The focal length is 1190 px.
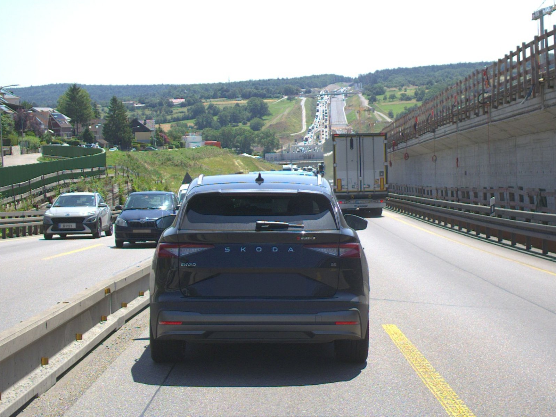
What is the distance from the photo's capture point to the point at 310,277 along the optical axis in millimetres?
8880

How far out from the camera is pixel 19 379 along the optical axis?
7.99 metres

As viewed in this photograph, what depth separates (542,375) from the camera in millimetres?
9590

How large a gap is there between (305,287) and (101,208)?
3066 centimetres

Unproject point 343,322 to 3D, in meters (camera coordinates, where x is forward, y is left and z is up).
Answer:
(8.88, -0.49, -0.85)

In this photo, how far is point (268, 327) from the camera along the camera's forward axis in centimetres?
883

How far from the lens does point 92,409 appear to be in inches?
318

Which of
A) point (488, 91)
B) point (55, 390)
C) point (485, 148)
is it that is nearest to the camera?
point (55, 390)

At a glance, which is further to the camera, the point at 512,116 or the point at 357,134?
the point at 357,134

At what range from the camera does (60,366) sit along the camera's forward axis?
8955mm

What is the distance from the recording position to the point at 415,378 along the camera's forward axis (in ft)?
30.6

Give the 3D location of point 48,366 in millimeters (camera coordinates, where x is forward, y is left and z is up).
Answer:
(8640, 1662, -1138)

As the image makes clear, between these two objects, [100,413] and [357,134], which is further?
[357,134]

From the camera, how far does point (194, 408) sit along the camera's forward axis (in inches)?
322

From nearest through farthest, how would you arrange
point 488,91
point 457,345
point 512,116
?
1. point 457,345
2. point 512,116
3. point 488,91

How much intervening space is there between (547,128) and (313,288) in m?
35.3

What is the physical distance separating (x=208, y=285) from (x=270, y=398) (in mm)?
982

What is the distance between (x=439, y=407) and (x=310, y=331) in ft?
3.79

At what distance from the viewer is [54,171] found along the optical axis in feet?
176

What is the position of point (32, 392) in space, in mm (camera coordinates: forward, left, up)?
(8135, 1675, -1249)

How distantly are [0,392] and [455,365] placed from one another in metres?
4.19

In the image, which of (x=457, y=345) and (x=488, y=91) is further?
(x=488, y=91)

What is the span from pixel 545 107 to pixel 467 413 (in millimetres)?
32763
